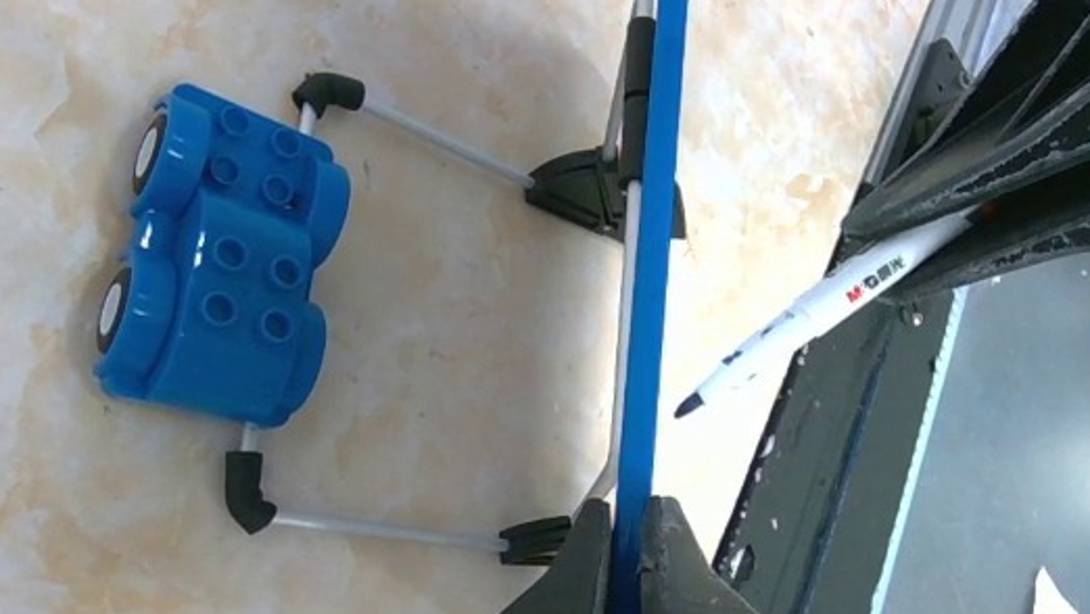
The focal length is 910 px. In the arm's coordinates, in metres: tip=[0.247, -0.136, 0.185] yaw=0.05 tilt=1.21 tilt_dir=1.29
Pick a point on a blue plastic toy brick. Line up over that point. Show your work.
Blue plastic toy brick: at (214, 324)
Spot straight below the gripper: (257, 558)
Offset right in the picture ≈ -0.032 m
Offset up in the picture ≈ 0.058 m
Picture right, in the arm's axes = (cos(yaw), sin(yaw)) = (cos(0.05), sin(0.05)) = (0.999, 0.050)
Picture up, in the arm's axes = (-sin(yaw), cos(yaw)) = (-0.050, 0.999)
Move = offset right × picture right + offset up × picture up = -0.032 × (0.999, 0.050) + 0.058 × (-0.050, 0.999) = (-0.035, 0.056) m
New position = tip + move = (0.247, -0.136) + (-0.035, 0.056) = (0.212, -0.080) m
Distance to move = √((-0.035)² + 0.056²) = 0.066 m
Lined up to begin with (within 0.02 m)? 0.066 ≥ 0.02, so no
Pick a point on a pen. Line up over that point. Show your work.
Pen: at (871, 272)
Spot straight below the gripper: (257, 558)
Offset right in the picture ≈ 0.062 m
Offset up in the picture ≈ 0.057 m
Picture right, in the arm's axes = (cos(yaw), sin(yaw)) = (cos(0.05), sin(0.05)) = (0.999, 0.050)
Picture up, in the arm's axes = (-sin(yaw), cos(yaw)) = (-0.050, 0.999)
Move = offset right × picture right + offset up × picture up = 0.062 × (0.999, 0.050) + 0.057 × (-0.050, 0.999) = (0.059, 0.060) m
New position = tip + move = (0.247, -0.136) + (0.059, 0.060) = (0.306, -0.076) m
Distance to move = √(0.059² + 0.060²) = 0.084 m
Lined up to begin with (within 0.02 m)? 0.084 ≥ 0.02, so no
